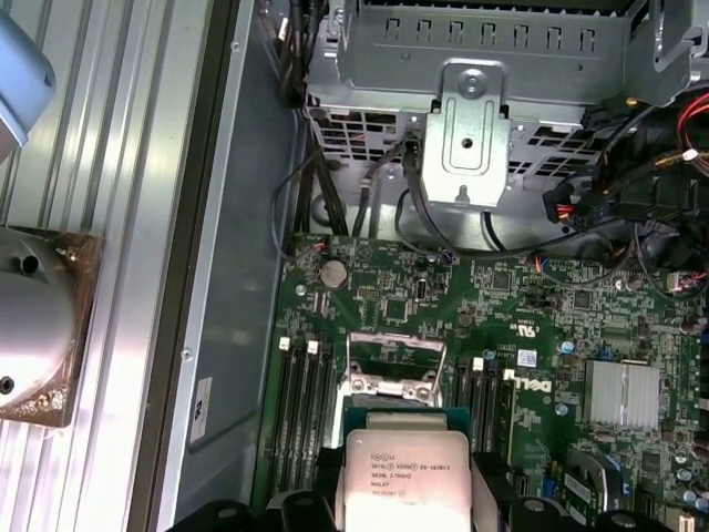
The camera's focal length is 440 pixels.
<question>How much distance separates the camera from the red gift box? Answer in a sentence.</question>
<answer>I don't see any red gift box in this image.</answer>
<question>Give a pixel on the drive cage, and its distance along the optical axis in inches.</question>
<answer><471, 90>, 10.0 inches</answer>
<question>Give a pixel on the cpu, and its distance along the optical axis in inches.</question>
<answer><401, 480>, 5.4 inches</answer>
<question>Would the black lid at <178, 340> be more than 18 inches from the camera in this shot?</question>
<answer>I'd need a view that shows the black lid, and this one doesn't.</answer>
